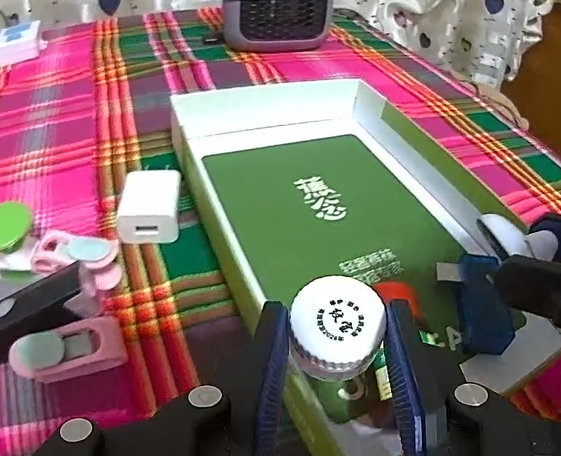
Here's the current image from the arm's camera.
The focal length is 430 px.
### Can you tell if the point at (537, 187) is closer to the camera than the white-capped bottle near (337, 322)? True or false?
false

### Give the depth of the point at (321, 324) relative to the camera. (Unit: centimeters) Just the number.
11

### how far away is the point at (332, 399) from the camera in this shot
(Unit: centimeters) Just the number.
17

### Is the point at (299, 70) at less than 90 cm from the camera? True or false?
true

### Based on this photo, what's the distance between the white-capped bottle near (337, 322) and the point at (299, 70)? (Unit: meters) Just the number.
0.34

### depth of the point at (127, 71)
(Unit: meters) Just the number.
0.38

